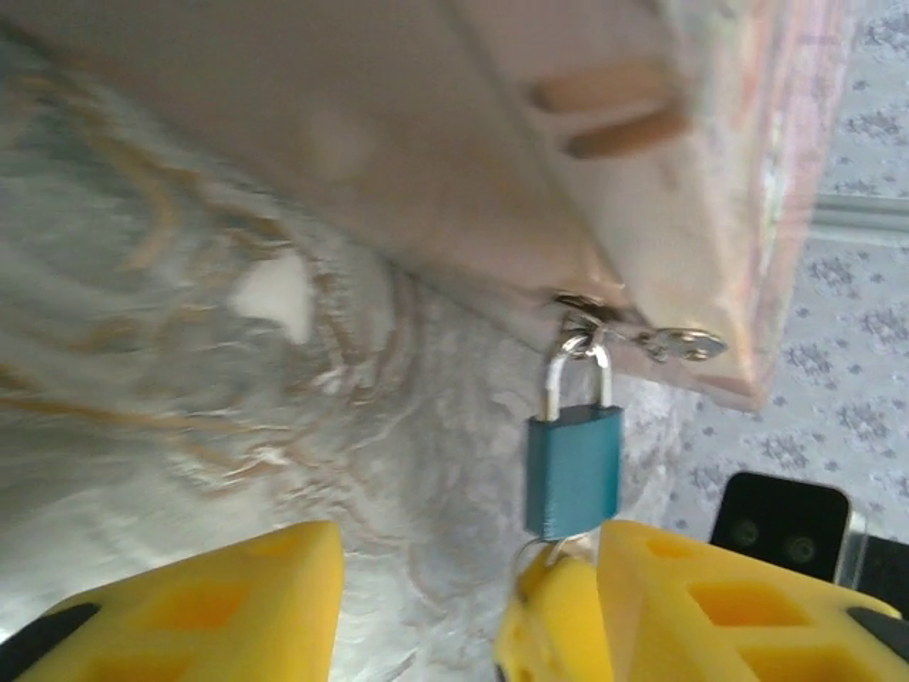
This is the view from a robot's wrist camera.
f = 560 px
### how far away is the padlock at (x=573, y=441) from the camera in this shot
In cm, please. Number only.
11.3

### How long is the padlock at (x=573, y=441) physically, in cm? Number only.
4.2

